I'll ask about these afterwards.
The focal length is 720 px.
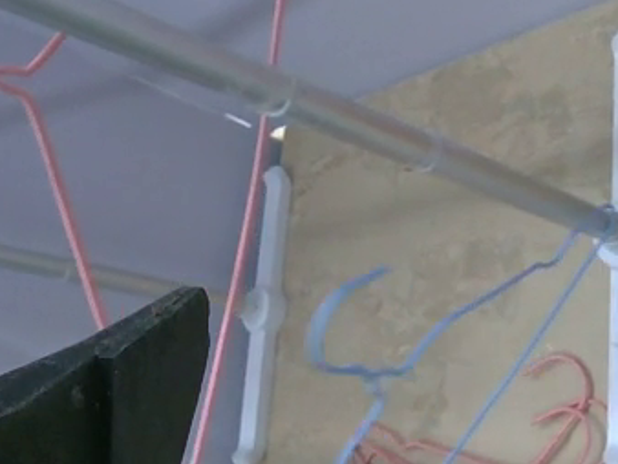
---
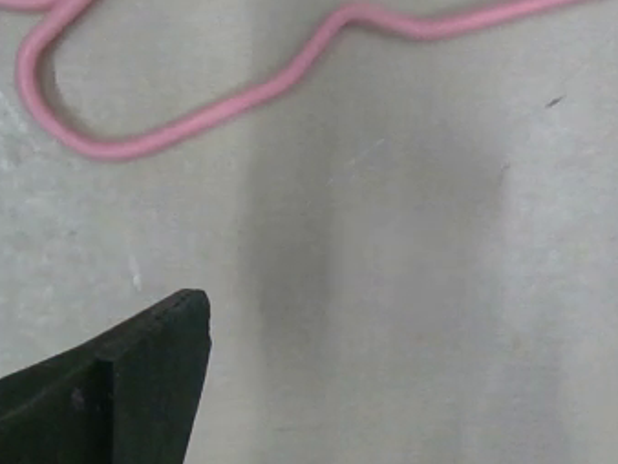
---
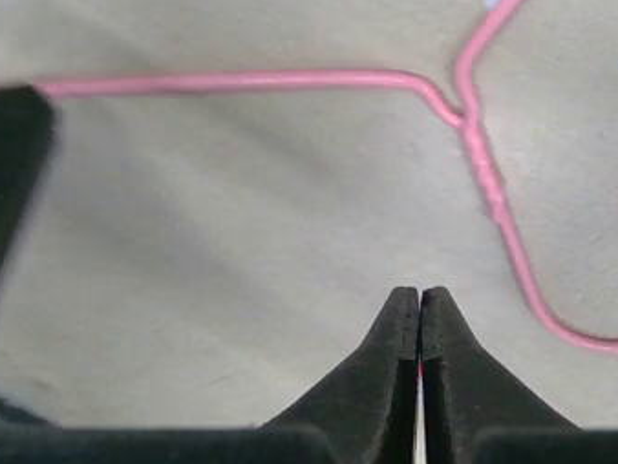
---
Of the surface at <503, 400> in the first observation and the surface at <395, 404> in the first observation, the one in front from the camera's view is the surface at <503, 400> in the first observation.
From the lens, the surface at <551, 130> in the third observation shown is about 7 inches away.
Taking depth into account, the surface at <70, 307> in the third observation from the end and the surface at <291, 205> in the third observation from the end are 11 inches apart.
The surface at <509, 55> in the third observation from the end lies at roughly 28 inches from the camera.
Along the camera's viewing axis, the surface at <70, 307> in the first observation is 33 inches out.
